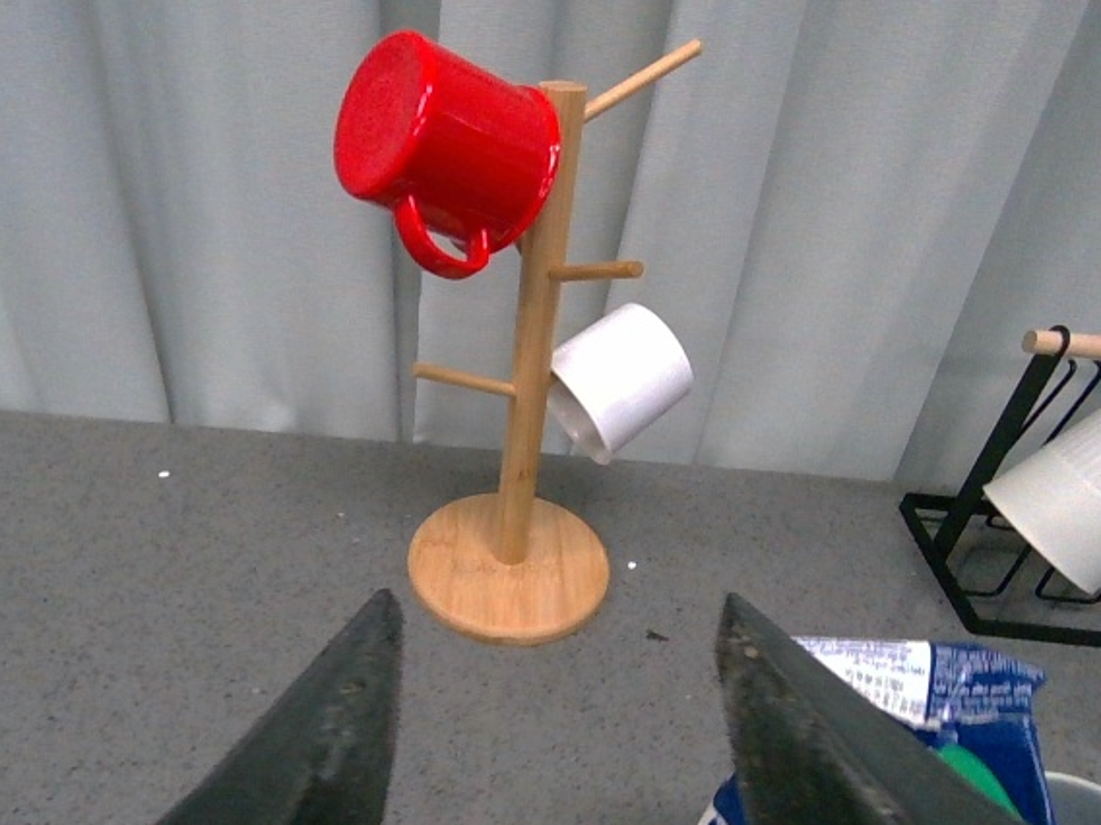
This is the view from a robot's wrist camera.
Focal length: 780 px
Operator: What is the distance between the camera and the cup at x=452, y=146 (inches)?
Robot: It's 11.6 in away.
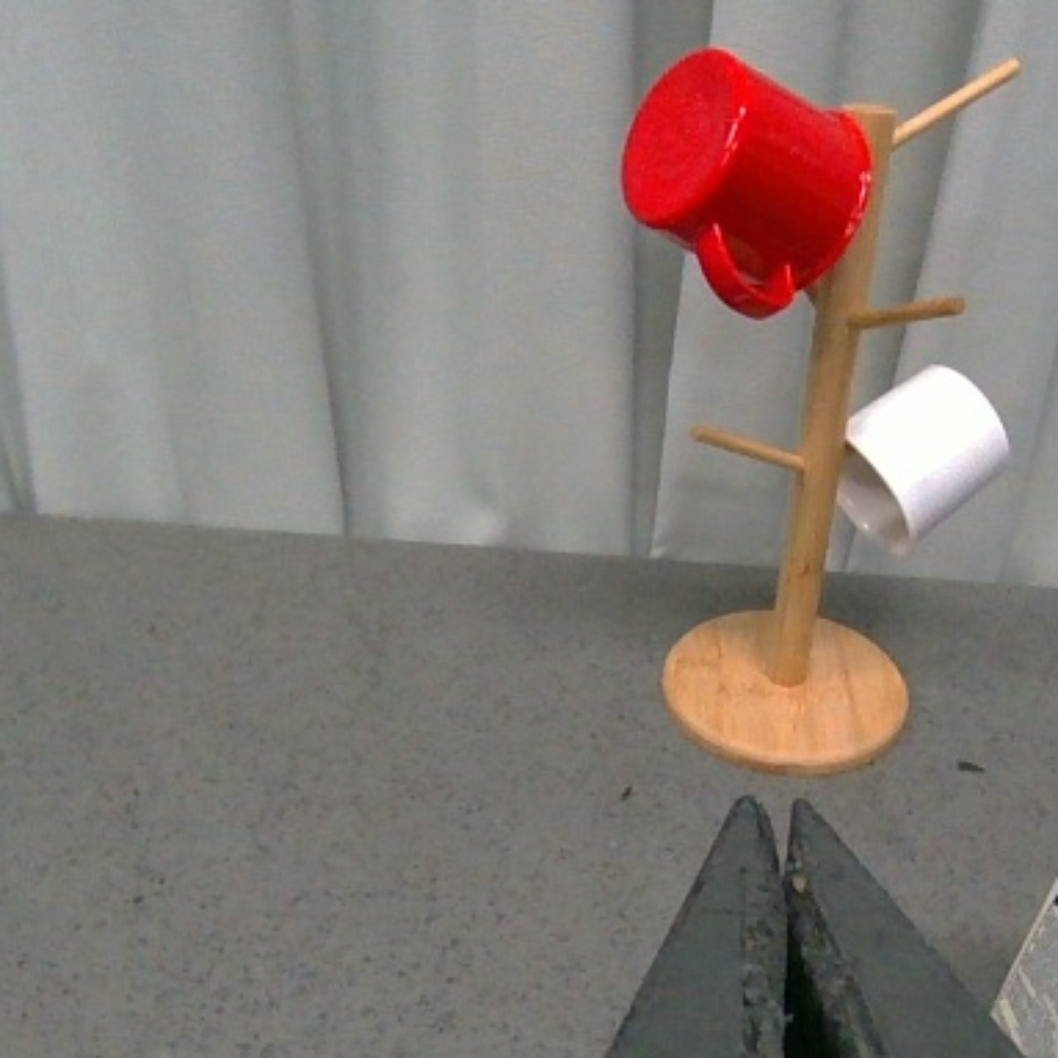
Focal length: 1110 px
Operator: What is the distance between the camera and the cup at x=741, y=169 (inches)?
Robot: It's 15.1 in away.
